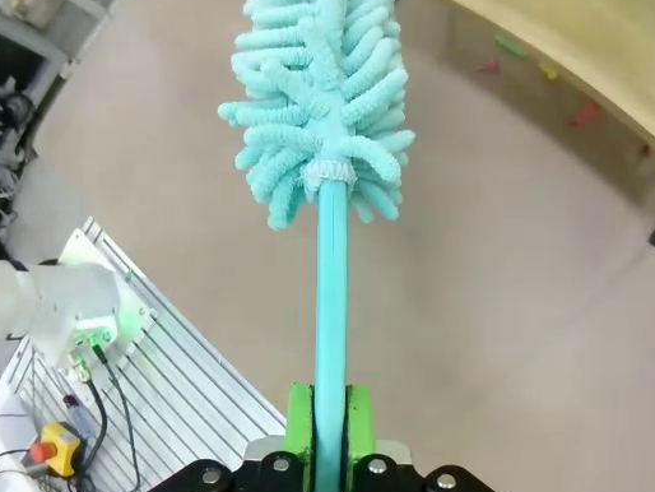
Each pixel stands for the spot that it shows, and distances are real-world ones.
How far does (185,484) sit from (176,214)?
0.526 meters

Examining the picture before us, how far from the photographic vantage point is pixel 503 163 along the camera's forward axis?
0.429 metres

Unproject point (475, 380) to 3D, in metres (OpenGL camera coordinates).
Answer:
(0.146, -0.127, -0.423)

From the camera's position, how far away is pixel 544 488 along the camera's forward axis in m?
0.382

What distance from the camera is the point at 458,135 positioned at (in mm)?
449

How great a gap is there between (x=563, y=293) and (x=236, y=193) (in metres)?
0.377

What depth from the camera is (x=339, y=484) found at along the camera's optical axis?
0.383ft

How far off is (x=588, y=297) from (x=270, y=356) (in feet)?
1.114

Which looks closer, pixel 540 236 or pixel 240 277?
pixel 540 236

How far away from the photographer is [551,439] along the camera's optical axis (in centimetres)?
38.7

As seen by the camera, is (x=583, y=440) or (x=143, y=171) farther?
(x=143, y=171)

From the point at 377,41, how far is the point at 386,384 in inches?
14.89

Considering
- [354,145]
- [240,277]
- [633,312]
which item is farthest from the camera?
[240,277]

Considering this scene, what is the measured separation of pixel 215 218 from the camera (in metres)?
0.553

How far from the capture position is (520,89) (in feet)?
1.403

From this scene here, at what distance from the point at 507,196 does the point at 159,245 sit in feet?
1.402

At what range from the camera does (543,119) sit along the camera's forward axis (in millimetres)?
417

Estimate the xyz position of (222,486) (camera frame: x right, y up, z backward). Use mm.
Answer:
(-22, -50, -87)

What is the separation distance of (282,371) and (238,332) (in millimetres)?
71

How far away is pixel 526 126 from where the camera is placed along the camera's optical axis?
16.66 inches

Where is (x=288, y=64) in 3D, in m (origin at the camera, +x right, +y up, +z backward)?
(-0.012, 0.062, -0.150)

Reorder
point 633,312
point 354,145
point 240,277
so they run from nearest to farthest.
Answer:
point 354,145 < point 633,312 < point 240,277

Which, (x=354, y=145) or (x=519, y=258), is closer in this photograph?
(x=354, y=145)
